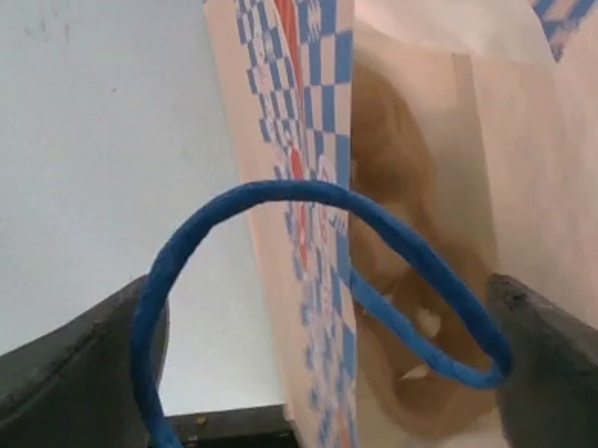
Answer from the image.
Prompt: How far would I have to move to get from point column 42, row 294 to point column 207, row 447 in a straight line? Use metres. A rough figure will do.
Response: About 0.15 metres

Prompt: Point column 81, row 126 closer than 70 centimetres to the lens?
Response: Yes

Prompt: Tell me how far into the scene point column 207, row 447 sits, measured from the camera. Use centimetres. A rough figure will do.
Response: About 46 centimetres

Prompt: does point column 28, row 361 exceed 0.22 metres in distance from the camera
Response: No

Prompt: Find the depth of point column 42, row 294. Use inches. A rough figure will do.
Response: About 17 inches

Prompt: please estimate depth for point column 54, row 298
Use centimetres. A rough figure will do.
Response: About 42 centimetres

